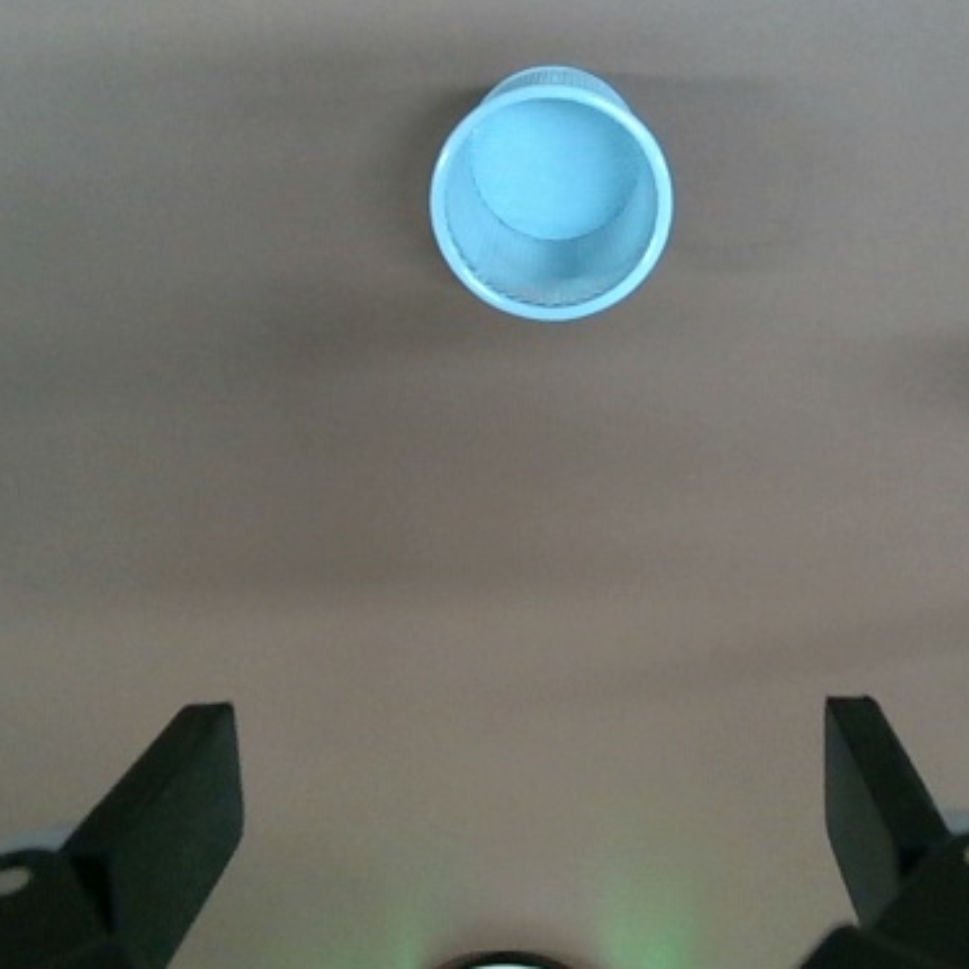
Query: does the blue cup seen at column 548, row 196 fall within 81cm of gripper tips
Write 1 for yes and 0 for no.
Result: 1
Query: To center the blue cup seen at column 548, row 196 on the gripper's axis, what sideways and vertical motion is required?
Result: left by 1.0cm / up by 9.8cm
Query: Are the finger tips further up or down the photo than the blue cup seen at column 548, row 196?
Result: down
